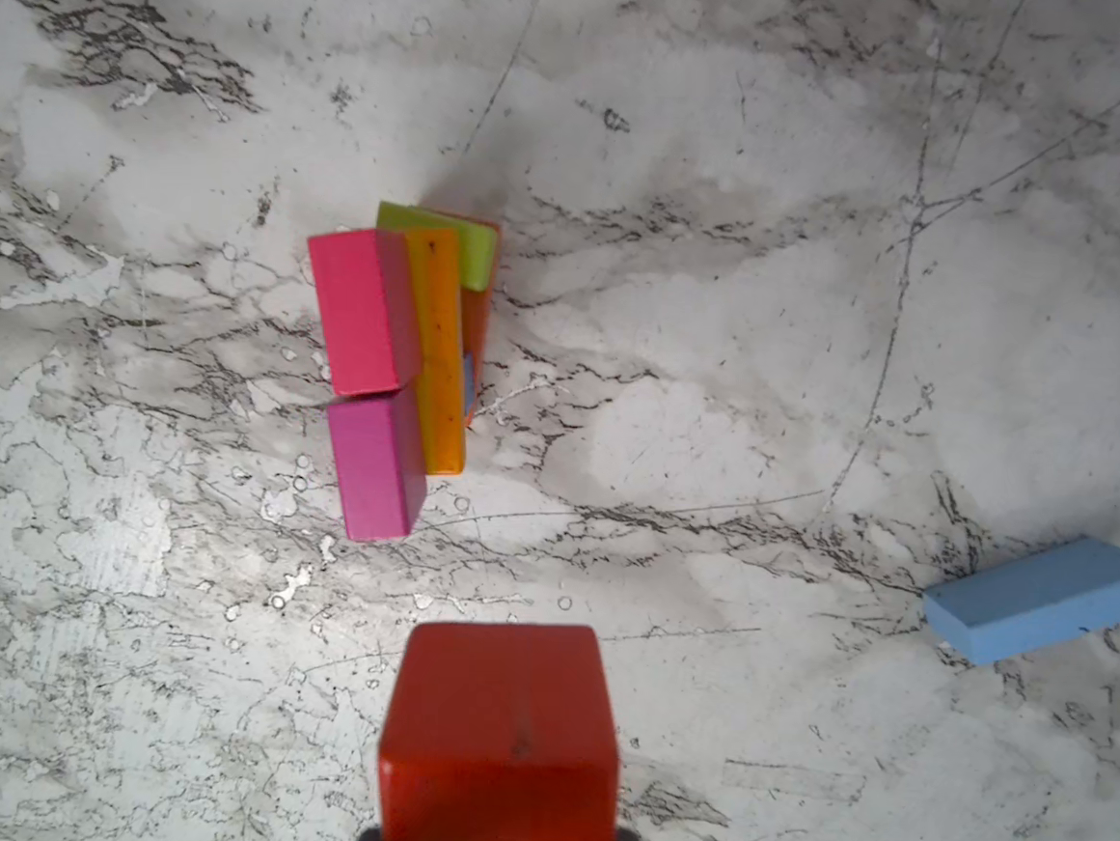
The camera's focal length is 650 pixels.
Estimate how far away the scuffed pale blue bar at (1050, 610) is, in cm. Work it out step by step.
Physical size ≈ 3.1 cm
Endpoints: (1033, 555), (1060, 642)
Size in the image = √((1060 - 1033)² + (642 - 555)²) = 91 px
Distance = focal length × physical size / size in the image = 650 × 3.1 / 91 = 22.1 cm
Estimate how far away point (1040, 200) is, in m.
0.20
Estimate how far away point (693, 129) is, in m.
0.20
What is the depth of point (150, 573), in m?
0.25
